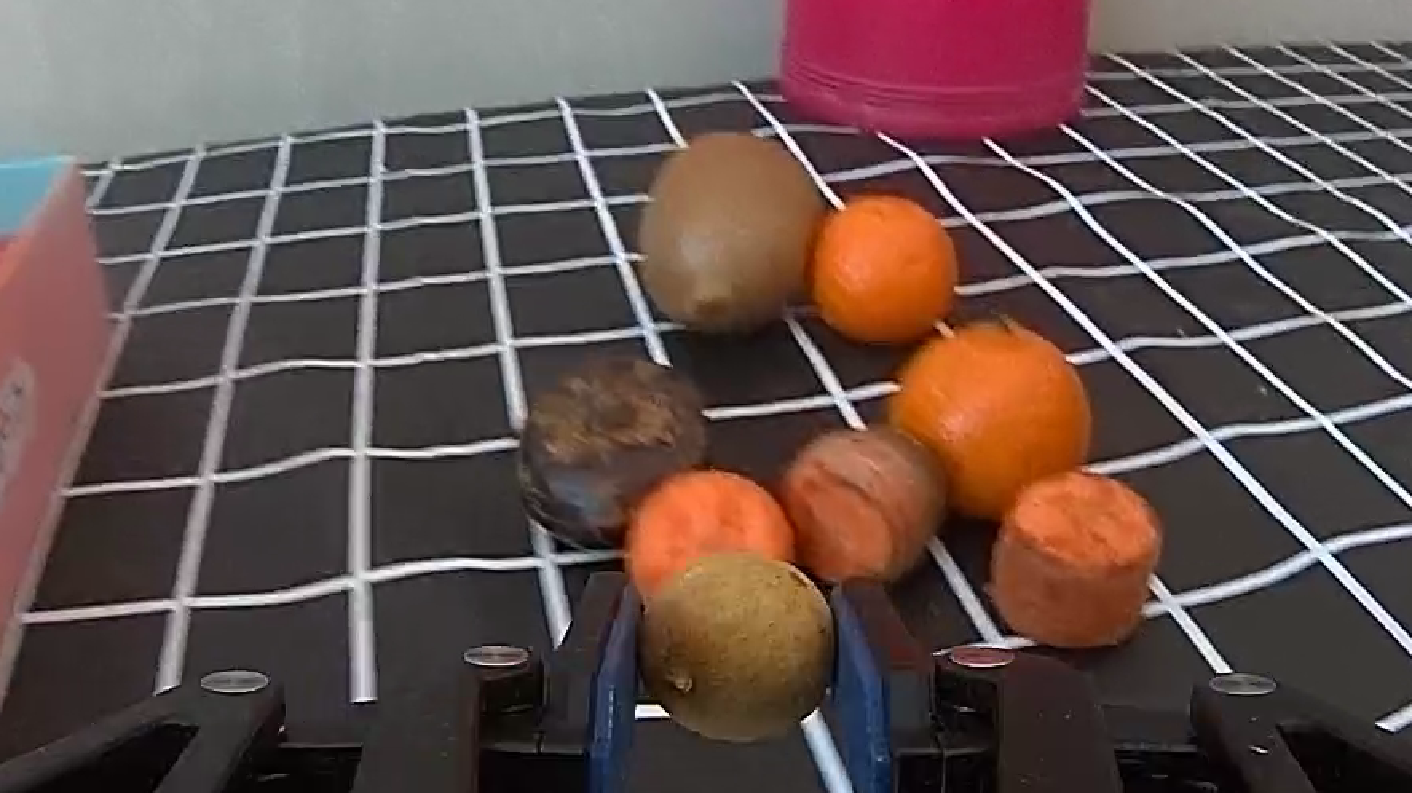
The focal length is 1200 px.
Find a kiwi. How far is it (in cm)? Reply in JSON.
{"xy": [733, 214], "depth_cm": 30.3}
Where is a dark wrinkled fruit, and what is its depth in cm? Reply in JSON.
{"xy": [618, 423], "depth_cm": 24.0}
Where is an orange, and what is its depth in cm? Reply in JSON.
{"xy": [997, 401], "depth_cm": 23.1}
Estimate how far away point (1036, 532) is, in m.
0.21
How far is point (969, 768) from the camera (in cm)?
9.6
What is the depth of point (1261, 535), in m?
0.24
